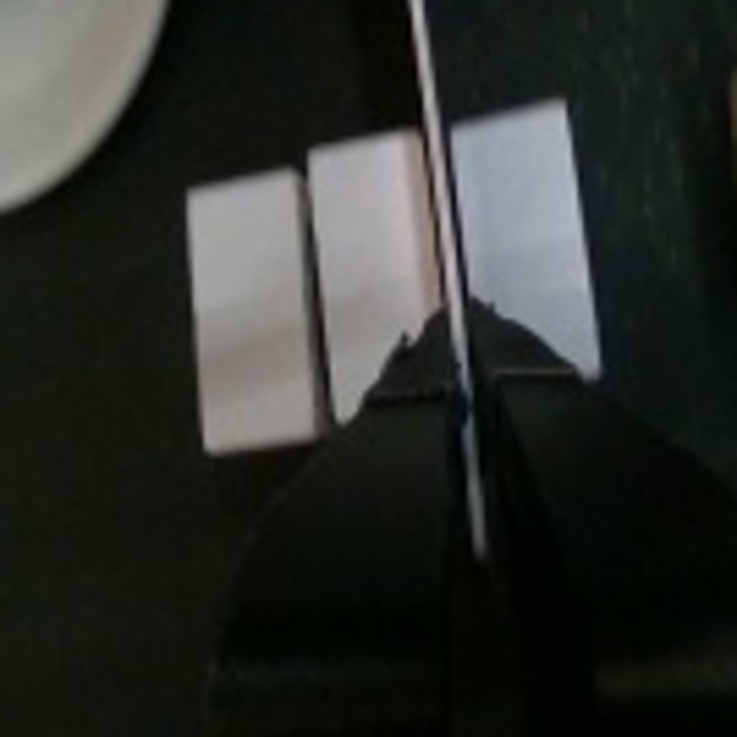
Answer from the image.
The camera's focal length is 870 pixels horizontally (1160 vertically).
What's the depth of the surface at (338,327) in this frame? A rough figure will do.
About 17 centimetres
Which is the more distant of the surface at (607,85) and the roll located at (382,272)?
The surface at (607,85)
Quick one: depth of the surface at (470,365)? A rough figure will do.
About 13 centimetres
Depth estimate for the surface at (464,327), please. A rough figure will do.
About 13 centimetres
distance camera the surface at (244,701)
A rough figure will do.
About 7 centimetres
